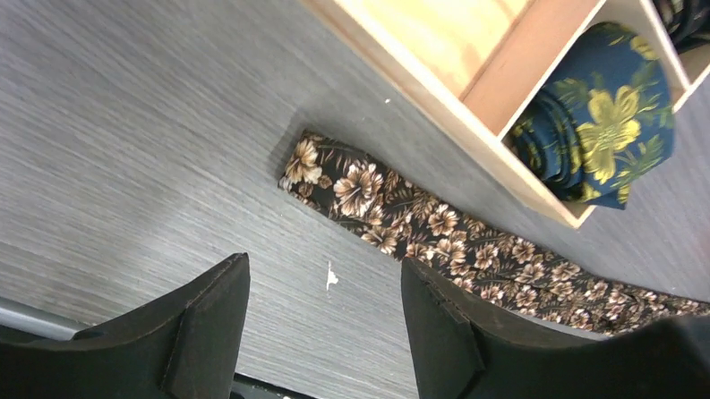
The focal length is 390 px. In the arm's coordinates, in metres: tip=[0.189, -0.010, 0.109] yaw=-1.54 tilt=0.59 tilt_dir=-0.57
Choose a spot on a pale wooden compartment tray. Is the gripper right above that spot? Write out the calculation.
Pale wooden compartment tray: at (468, 54)
Where the gripper would land: (268, 188)
Error right in the picture: about 0.127 m
Error up in the picture: about 0.076 m
Picture right, in the arm's axes = (cos(yaw), sin(yaw)) = (cos(-1.54), sin(-1.54)) = (0.031, -1.000)
Picture up, in the arm's axes = (-sin(yaw), cos(yaw)) = (1.000, 0.031)
Move = error right * picture right + error up * picture up = 0.127 * (0.031, -1.000) + 0.076 * (1.000, 0.031) = (0.080, -0.125) m
Target = tip + move = (0.189, -0.010) + (0.080, -0.125) = (0.269, -0.135) m
Distance to move = sqrt(0.080^2 + (-0.125)^2) = 0.148 m
Lined up (within 0.02 m)? 0.148 >= 0.02, so no
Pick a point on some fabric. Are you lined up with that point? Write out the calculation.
Fabric: at (592, 129)
Where the gripper would land: (268, 188)
Error right in the picture: about 0.163 m
Error up in the picture: about 0.039 m
Picture right, in the arm's axes = (cos(yaw), sin(yaw)) = (cos(-1.54), sin(-1.54)) = (0.031, -1.000)
Picture up, in the arm's axes = (-sin(yaw), cos(yaw)) = (1.000, 0.031)
Move = error right * picture right + error up * picture up = 0.163 * (0.031, -1.000) + 0.039 * (1.000, 0.031) = (0.044, -0.162) m
Target = tip + move = (0.189, -0.010) + (0.044, -0.162) = (0.233, -0.172) m
Distance to move = sqrt(0.044^2 + (-0.162)^2) = 0.168 m
Lined up (within 0.02 m)? 0.168 >= 0.02, so no
